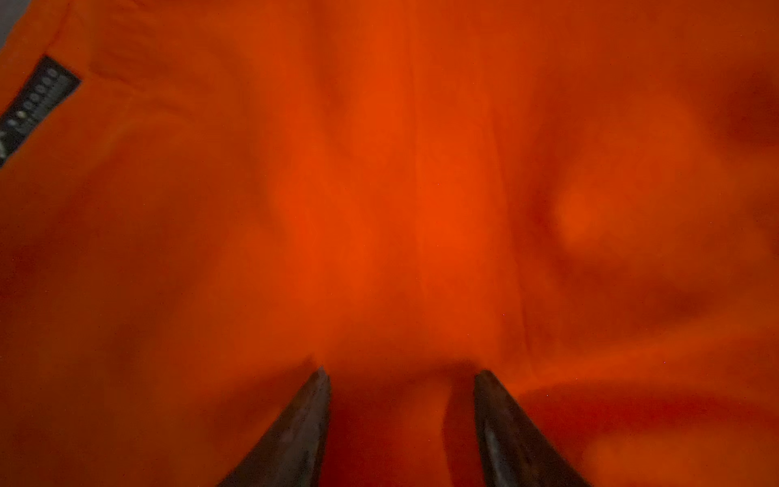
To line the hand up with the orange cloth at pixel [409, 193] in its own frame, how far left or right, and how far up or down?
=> 0.5 centimeters to the right, then 5.5 centimeters up.
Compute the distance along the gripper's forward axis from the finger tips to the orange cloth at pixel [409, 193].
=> Approx. 3.4 centimeters.
